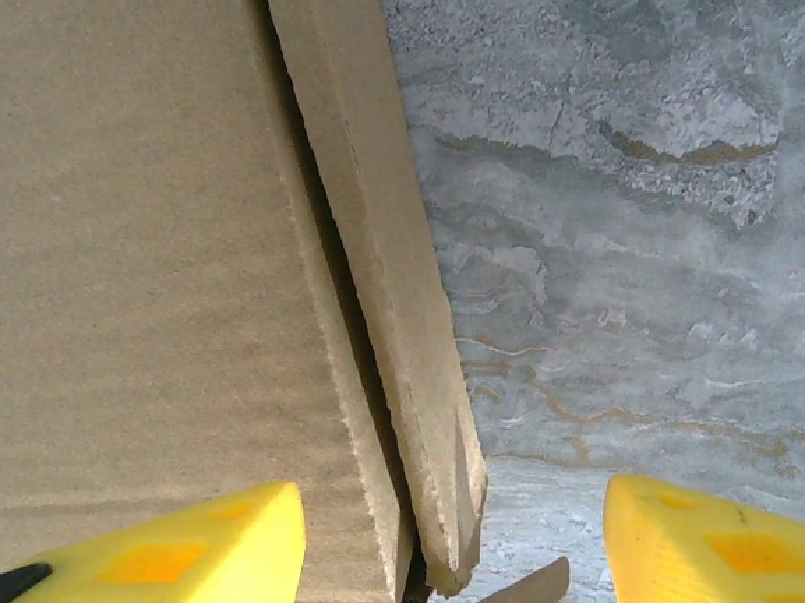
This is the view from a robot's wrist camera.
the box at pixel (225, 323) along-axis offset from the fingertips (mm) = 23
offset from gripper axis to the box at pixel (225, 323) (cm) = left by 4.4; up by 2.3
